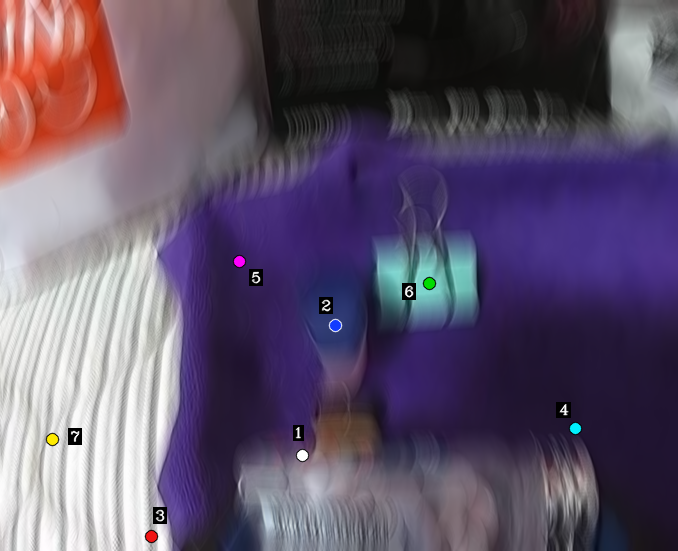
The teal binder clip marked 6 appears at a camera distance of 7.4 inches.
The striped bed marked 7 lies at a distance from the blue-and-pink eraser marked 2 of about 5.7 inches.
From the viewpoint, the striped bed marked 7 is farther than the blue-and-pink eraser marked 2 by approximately 1.0 inches.
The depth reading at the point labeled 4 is 5.9 inches.
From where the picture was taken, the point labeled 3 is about 5.7 inches away.
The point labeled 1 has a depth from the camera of 3.8 inches.
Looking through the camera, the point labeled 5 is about 7.9 inches away.
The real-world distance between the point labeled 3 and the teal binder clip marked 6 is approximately 5.9 inches.
